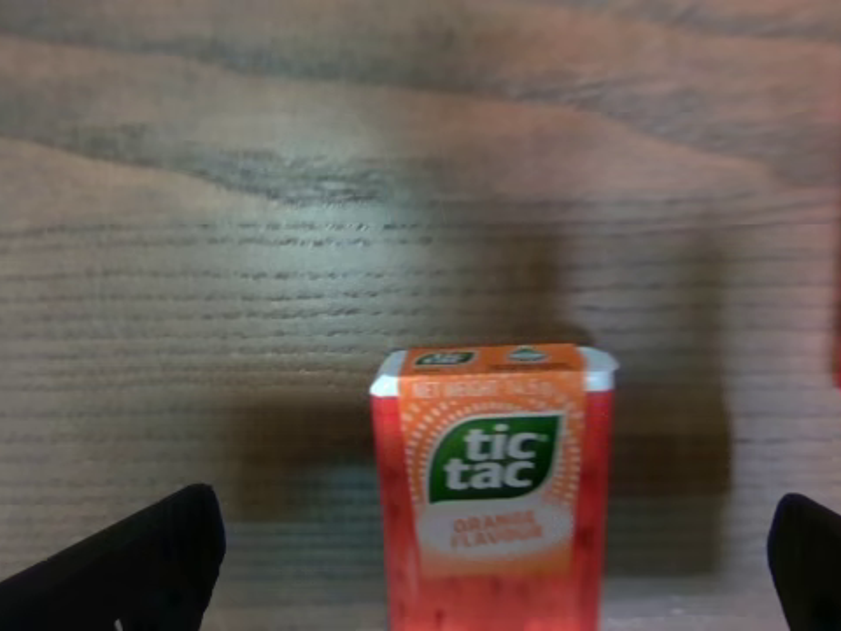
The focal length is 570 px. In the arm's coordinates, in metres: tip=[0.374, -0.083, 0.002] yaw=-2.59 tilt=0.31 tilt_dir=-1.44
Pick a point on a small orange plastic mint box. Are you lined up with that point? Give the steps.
Small orange plastic mint box: pixel (496, 477)
Going straight down, the gripper lands at: (484, 527)
Offset right in the image: about 0.001 m
Offset up in the image: about 0.011 m
Image right, in the arm's axes = (cos(yaw), sin(yaw)) = (cos(-2.59), sin(-2.59)) = (-0.852, -0.524)
Image up, in the arm's axes = (-sin(yaw), cos(yaw)) = (0.524, -0.852)
Move = offset right * image right + offset up * image up = 0.001 * (-0.852, -0.524) + 0.011 * (0.524, -0.852) = (0.005, -0.010) m
Goal = tip + move = (0.374, -0.083) + (0.005, -0.010) = (0.379, -0.093) m
Distance to move = sqrt(0.005^2 + (-0.010)^2) = 0.011 m
Lined up (within 0.02 m)? 0.011 < 0.02, so yes
